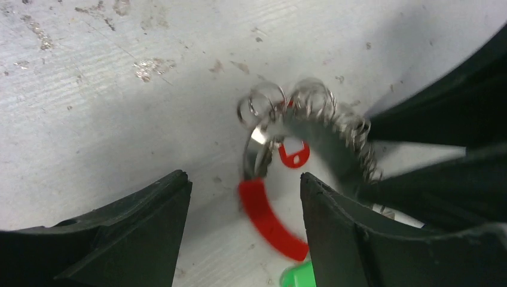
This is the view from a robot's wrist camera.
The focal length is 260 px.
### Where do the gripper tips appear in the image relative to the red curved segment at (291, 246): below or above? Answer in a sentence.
In the image, the gripper tips are above the red curved segment at (291, 246).

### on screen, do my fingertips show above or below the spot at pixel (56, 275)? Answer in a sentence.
The fingertips appear above the spot at pixel (56, 275) in the picture.

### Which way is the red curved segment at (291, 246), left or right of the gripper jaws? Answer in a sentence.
It's right for the red curved segment at (291, 246).

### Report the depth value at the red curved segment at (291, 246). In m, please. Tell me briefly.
Around 0.195 m.

